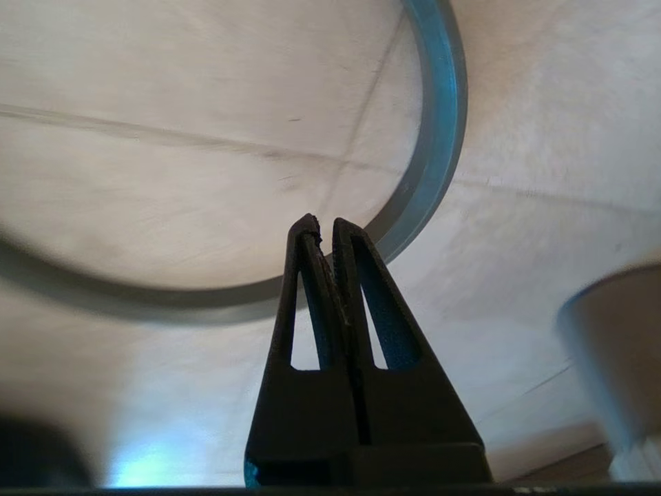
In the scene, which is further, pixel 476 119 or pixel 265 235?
pixel 265 235

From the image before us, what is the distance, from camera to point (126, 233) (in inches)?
9.78

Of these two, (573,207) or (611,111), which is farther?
(573,207)

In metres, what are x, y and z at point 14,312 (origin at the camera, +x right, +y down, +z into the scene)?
(-0.216, 0.044, 0.285)

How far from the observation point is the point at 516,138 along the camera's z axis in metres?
0.231

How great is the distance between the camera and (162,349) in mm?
343

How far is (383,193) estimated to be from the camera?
249 mm

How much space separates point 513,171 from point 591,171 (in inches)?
1.83

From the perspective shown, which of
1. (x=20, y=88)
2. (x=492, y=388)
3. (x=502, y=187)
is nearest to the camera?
(x=20, y=88)

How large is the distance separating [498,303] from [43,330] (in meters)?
0.344

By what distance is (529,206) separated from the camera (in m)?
0.272

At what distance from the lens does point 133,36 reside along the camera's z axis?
165mm

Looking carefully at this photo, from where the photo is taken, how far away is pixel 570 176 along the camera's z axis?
0.258 metres

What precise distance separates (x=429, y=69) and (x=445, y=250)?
13.3 cm

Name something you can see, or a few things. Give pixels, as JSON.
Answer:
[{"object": "hoop", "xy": [438, 138]}]

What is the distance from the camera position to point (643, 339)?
11.54 inches

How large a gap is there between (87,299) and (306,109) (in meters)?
0.197

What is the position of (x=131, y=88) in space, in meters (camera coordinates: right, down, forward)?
(-0.084, -0.068, 0.181)
